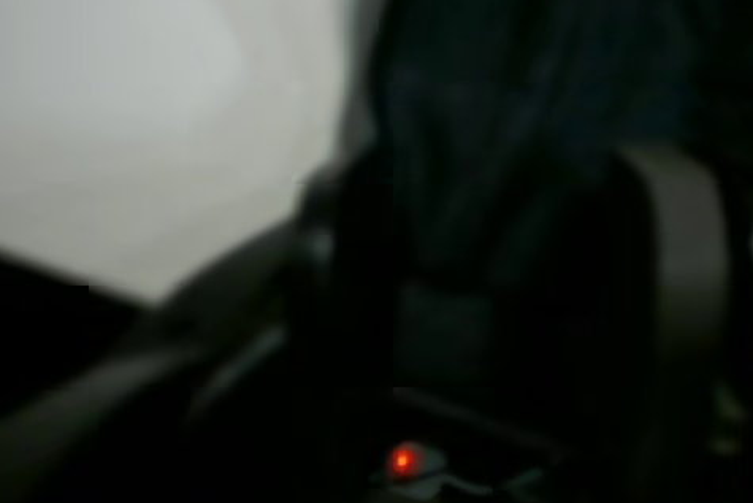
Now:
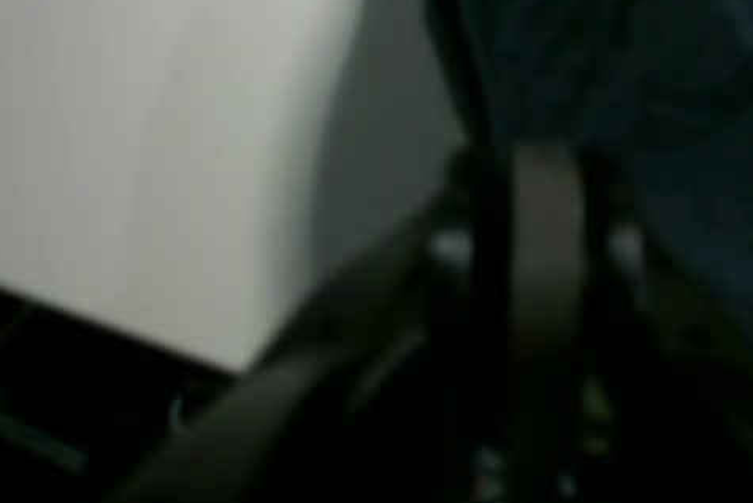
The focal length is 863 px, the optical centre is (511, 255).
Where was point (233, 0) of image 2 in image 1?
out of view
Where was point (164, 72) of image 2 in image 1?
out of view
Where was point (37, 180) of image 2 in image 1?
out of view
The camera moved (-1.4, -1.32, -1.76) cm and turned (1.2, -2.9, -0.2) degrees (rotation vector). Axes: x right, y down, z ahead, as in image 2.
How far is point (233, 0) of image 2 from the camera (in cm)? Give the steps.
Same point in image 1: out of view, so can't triangulate
Depth ≈ 12.9 cm
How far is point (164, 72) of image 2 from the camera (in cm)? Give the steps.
Same point in image 1: out of view, so can't triangulate
Depth ≈ 12.7 cm
